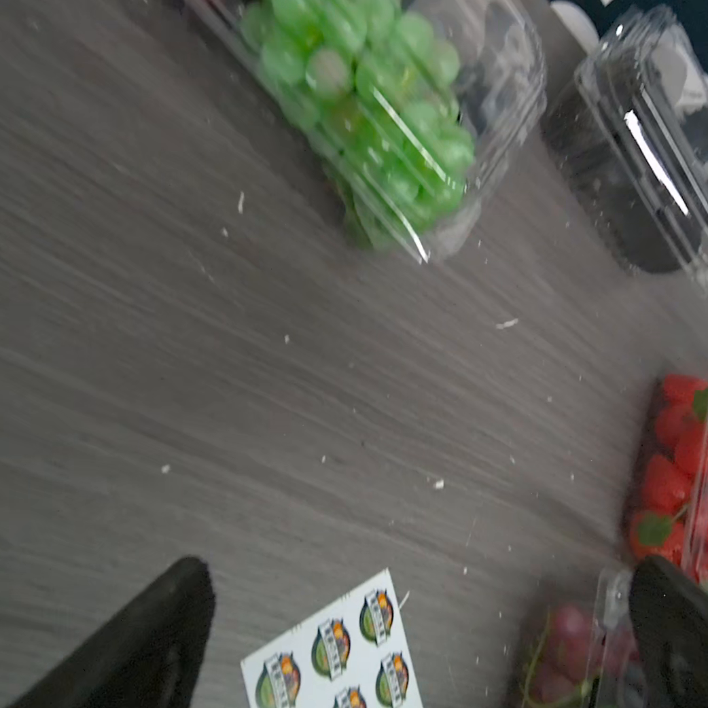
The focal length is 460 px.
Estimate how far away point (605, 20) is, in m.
0.478
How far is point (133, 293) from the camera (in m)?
0.185
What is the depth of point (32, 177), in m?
0.173
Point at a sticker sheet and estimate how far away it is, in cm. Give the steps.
Position in the image: (329, 679)
Edge pixels: (247, 698), (411, 658)
Size in the image = √((411 - 247)² + (698 - 658)²) = 169 px
Real size ≈ 7.6 cm
Distance = focal length · real size / size in the image = 460 · 7.6 / 169 = 20.7 cm
